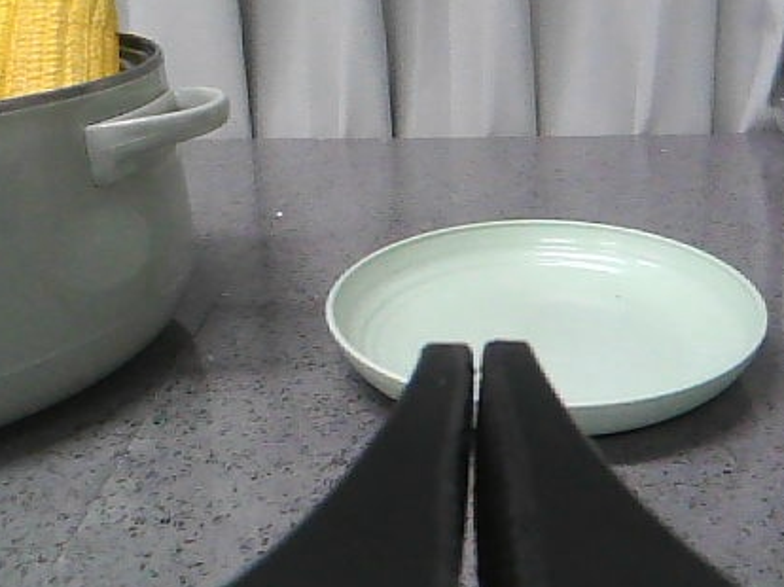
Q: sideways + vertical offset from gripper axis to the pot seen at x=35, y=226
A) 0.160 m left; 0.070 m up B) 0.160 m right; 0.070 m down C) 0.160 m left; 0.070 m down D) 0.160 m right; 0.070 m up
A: C) 0.160 m left; 0.070 m down
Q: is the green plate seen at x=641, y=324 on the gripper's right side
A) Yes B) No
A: A) Yes
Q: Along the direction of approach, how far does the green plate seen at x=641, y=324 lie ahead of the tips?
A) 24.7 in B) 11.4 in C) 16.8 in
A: B) 11.4 in
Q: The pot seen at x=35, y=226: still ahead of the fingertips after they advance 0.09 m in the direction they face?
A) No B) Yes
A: B) Yes
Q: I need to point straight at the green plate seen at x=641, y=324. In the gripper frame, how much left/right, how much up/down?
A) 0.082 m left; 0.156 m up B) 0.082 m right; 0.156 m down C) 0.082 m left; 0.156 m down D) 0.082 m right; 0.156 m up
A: B) 0.082 m right; 0.156 m down
